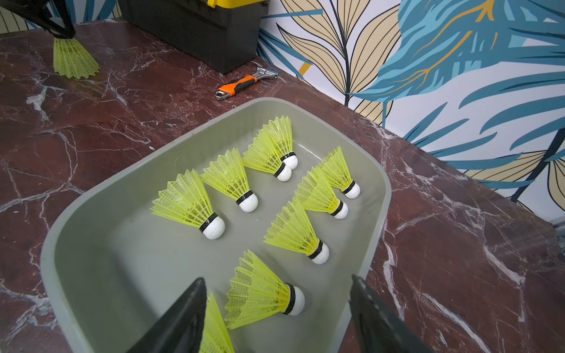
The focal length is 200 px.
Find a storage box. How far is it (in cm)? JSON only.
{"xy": [128, 269], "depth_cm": 21.1}
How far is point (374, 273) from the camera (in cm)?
27.2
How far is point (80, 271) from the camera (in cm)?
17.3
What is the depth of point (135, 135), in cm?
31.9
